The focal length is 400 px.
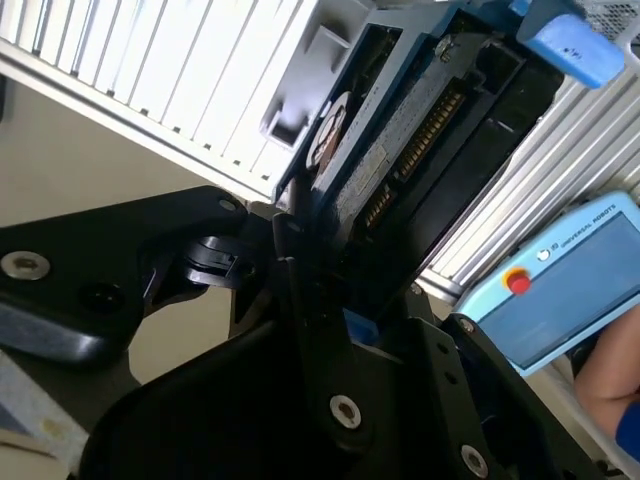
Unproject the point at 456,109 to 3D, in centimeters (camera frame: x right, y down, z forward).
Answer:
(3.5, -3.2, 9.9)

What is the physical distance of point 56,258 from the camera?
0.071 m

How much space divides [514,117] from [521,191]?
1.608 ft

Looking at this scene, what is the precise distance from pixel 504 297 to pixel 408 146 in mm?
532

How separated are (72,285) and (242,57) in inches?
16.82

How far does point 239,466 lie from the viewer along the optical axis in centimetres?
5.9

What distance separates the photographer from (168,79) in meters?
0.450

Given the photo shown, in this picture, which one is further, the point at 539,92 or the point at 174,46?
the point at 174,46

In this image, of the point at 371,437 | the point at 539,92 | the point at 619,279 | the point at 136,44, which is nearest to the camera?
the point at 371,437

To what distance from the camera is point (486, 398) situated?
0.102m

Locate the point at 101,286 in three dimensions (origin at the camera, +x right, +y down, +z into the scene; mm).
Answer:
(-39, 9, 71)

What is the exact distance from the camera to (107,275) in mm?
73

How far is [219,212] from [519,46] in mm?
83

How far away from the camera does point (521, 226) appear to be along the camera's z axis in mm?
556

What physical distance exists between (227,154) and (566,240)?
0.459 m

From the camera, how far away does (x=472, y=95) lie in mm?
96

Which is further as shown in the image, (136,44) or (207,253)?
(136,44)

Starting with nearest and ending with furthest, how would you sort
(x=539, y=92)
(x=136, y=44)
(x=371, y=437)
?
(x=371, y=437)
(x=539, y=92)
(x=136, y=44)

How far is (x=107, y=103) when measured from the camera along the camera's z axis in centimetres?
46.2

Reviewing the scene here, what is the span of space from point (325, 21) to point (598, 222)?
1.401 feet

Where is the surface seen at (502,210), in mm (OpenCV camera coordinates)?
(253, -38, 541)

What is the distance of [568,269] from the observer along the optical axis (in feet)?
1.805
